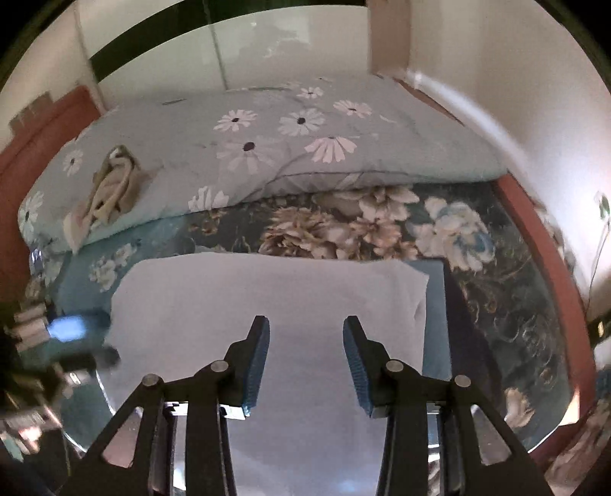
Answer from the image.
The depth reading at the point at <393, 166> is 43.7 cm.
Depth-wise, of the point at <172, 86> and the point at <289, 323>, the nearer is the point at <289, 323>.
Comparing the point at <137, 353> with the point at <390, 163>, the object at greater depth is the point at <390, 163>.
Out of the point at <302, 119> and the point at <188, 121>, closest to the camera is the point at <302, 119>.
